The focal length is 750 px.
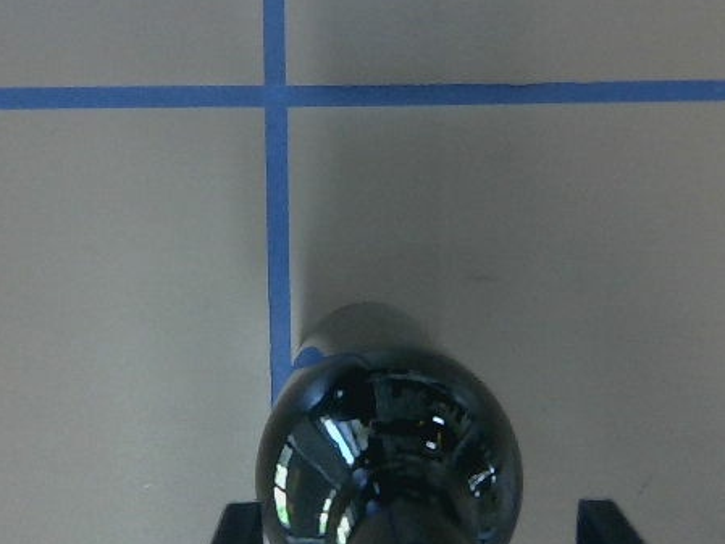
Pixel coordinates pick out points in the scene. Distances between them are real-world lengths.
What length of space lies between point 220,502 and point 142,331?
3.49 inches

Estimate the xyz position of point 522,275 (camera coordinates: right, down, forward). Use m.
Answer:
(0.075, 0.002, 0.351)

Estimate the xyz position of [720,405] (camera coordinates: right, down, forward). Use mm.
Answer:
(172, 64, 358)

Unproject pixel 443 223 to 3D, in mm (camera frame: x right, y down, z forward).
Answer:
(38, -23, 349)

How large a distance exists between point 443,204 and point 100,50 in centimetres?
17.1

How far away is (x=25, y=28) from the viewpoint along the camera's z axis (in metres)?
0.34

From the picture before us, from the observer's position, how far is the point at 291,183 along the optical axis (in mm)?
345

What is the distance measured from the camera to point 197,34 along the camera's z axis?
340mm

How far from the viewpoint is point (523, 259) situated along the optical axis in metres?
0.35

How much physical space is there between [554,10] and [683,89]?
7.1 cm

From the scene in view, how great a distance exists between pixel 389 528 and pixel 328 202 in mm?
218

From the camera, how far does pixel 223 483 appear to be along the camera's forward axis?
0.35m

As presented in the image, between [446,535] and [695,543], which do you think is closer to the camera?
[446,535]

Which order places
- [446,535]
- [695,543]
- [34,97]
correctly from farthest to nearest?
1. [695,543]
2. [34,97]
3. [446,535]

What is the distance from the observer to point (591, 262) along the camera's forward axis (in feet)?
1.16

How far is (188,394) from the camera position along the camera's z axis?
1.149 feet

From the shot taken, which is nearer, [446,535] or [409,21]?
[446,535]

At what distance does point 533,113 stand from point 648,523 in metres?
0.20

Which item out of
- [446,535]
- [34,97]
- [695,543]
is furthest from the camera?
[695,543]

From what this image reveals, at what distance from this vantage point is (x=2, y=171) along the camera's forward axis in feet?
1.12

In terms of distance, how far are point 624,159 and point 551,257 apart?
57mm

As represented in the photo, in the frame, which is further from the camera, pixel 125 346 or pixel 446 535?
pixel 125 346

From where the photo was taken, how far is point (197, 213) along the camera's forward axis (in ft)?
1.13
